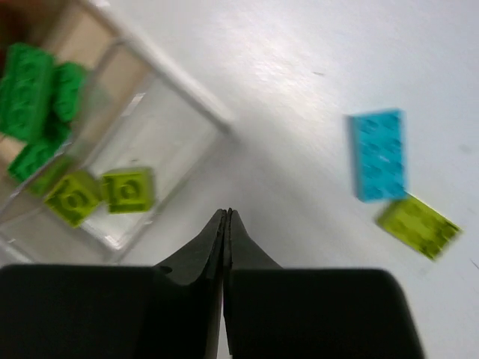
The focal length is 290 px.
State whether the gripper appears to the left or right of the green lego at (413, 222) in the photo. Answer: left
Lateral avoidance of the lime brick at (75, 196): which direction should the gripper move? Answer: right
